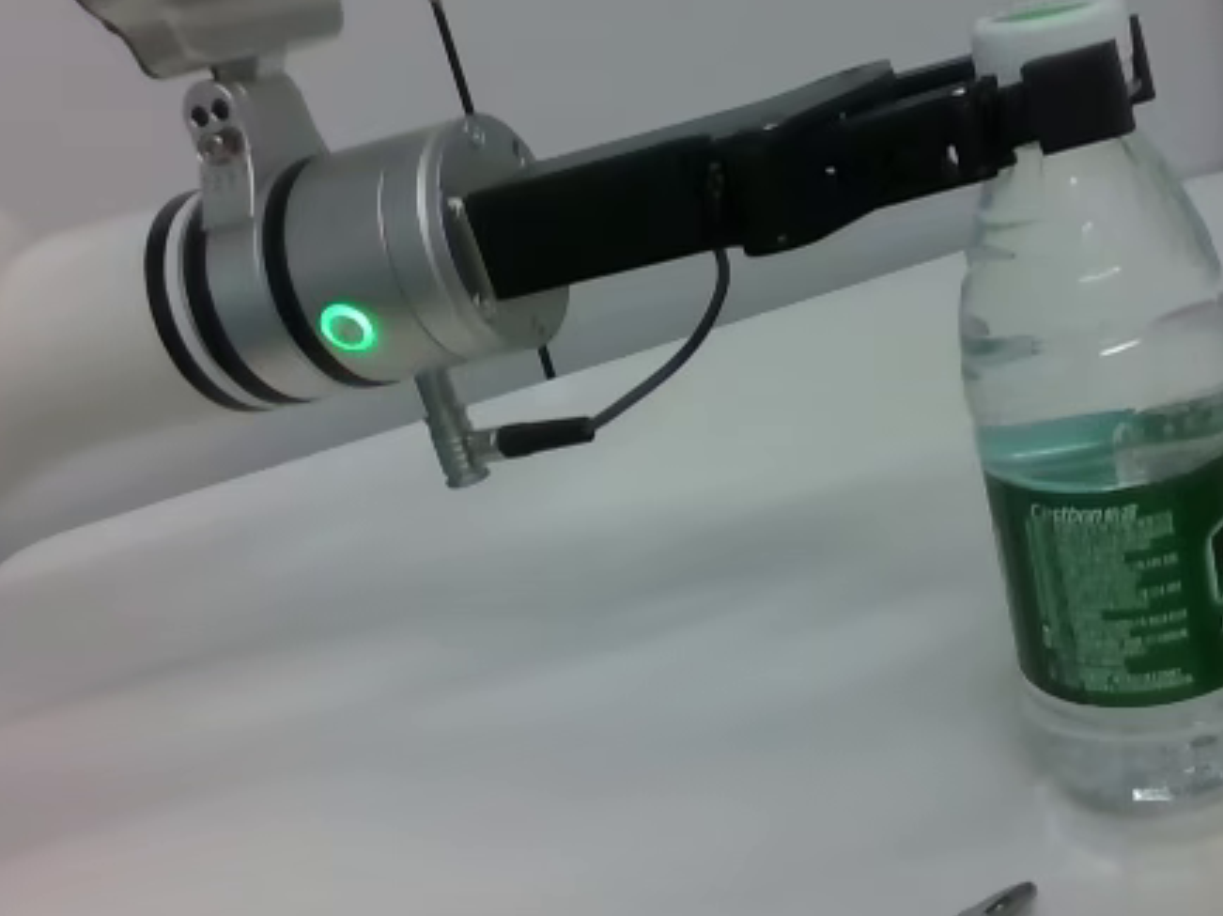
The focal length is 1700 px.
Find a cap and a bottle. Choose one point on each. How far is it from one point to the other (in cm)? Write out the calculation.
Cap: pixel (1044, 29), depth ≈ 33.8 cm
Bottle: pixel (1100, 342), depth ≈ 35.3 cm
Offset in the image plane ≈ 6.3 cm
Depth offset = 35.3 - 33.8 = 1.5 cm
Total distance = sqrt(offset in the image plane^2 + depth offset^2) = sqrt(6.3^2 + 1.5^2) = 6.5 cm
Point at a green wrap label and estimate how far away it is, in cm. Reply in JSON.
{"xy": [1137, 582], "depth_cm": 36.5}
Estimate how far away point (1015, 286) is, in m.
0.360
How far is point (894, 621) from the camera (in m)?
0.512
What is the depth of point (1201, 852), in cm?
38.8
